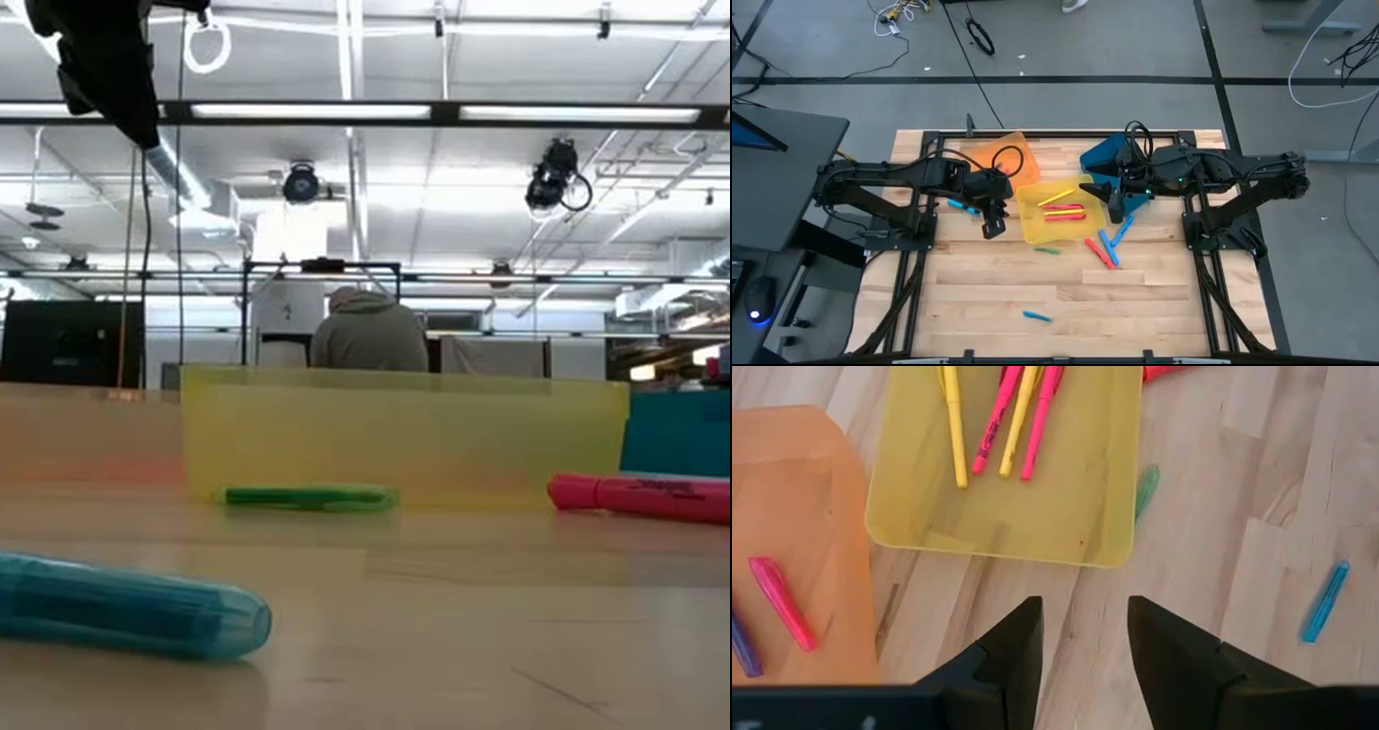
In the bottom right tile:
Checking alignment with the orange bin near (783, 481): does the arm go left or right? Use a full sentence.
Measured against the claw, the orange bin near (783, 481) lies left.
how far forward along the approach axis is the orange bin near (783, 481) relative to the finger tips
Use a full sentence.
The approach-axis offset between the TCP and the orange bin near (783, 481) is 21.0 centimetres.
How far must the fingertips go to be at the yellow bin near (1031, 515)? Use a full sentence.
From the end effector fingertips to the yellow bin near (1031, 515) it is 22.3 centimetres.
